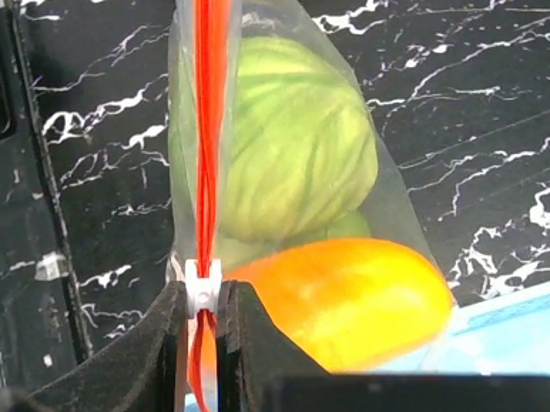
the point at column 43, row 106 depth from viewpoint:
452 mm.
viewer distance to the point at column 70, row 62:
459 mm.
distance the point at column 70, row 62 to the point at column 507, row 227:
357 mm.
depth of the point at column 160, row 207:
409 mm.
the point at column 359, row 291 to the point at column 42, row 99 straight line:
346 mm.
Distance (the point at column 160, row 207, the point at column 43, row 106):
142 mm.
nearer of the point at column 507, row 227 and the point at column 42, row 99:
The point at column 507, row 227.
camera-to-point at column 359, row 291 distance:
223 mm.
